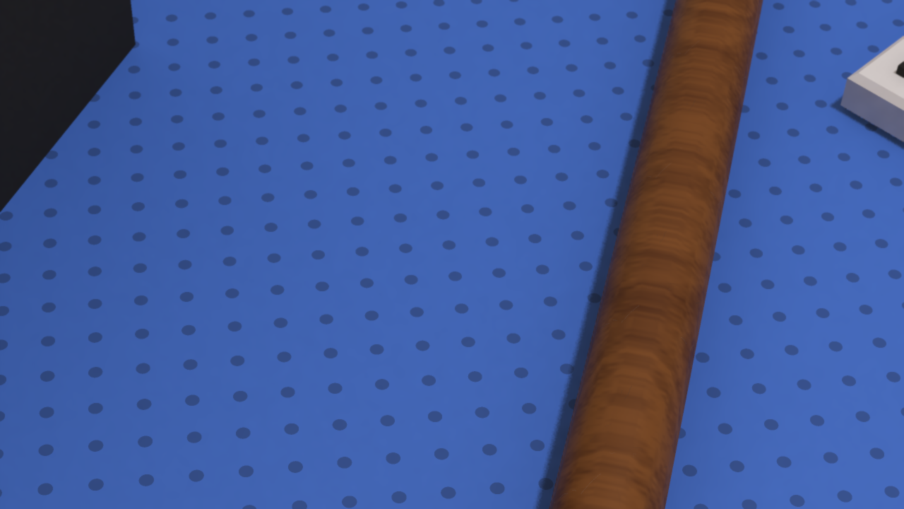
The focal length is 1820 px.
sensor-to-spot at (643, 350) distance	16.6 in
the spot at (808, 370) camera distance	17.8 in
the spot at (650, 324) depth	16.8 in
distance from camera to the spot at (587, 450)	15.8 in
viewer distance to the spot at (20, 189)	19.2 in
